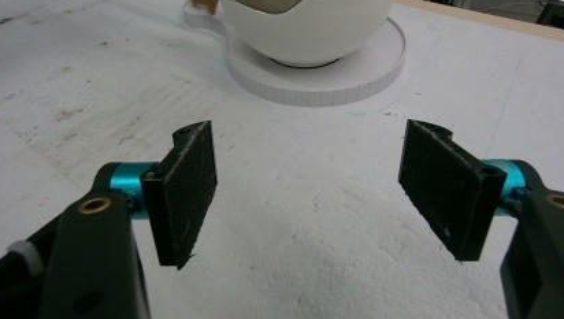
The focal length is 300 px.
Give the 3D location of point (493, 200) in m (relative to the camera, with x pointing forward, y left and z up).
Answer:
(0.074, -0.053, -0.010)

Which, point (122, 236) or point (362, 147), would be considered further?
point (362, 147)

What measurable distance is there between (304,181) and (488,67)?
200mm

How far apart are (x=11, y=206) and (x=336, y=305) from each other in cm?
20.5

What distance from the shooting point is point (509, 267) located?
7.2 centimetres

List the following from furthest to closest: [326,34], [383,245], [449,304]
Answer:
[326,34] → [383,245] → [449,304]

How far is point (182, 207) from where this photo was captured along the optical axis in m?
0.082

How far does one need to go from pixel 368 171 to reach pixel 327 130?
0.147 feet

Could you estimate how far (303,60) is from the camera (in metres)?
0.227

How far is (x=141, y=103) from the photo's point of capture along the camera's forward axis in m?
0.248

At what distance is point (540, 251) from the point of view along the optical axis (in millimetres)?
60

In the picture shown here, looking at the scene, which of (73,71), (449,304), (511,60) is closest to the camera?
(449,304)

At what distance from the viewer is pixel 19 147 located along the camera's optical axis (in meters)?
0.222

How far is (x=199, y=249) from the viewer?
0.532ft

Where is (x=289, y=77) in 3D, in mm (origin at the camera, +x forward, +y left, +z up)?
(239, -6, 66)

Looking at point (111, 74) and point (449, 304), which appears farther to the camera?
point (111, 74)

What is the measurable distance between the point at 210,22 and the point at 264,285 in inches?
11.13

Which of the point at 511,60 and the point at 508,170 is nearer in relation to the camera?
the point at 508,170

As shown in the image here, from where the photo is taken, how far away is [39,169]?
0.207 meters

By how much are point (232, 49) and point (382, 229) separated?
20.2 cm

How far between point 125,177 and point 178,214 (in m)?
0.019

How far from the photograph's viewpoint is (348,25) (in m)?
0.197

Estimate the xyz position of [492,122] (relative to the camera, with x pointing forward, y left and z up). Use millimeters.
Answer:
(212, -152, 27)
